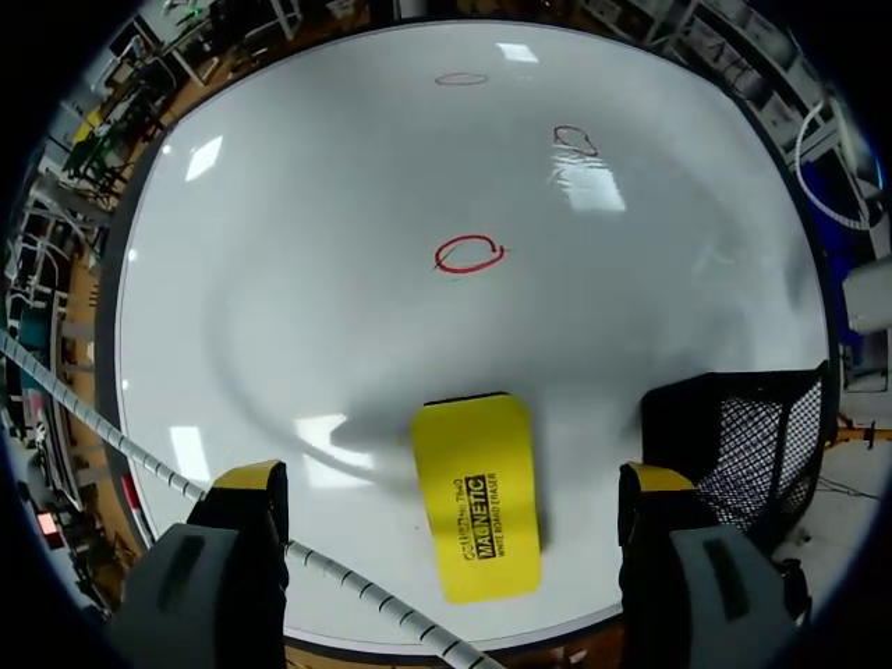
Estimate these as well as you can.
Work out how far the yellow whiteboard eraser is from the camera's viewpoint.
114 mm

